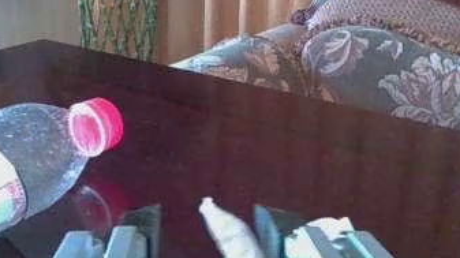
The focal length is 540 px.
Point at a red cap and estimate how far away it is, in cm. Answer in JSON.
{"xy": [94, 118], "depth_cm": 31.1}
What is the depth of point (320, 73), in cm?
138.0
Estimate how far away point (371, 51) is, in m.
1.318
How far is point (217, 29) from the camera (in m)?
2.548
